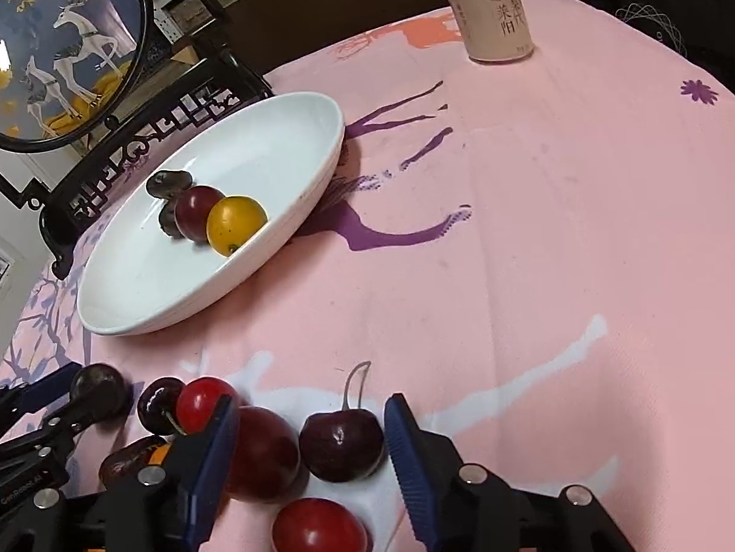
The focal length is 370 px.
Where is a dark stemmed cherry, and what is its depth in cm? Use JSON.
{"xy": [343, 443], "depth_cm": 11.3}
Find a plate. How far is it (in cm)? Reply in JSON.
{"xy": [273, 152], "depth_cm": 29.8}
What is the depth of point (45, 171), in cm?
112.5
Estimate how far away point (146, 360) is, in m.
0.230
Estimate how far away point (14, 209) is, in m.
1.024
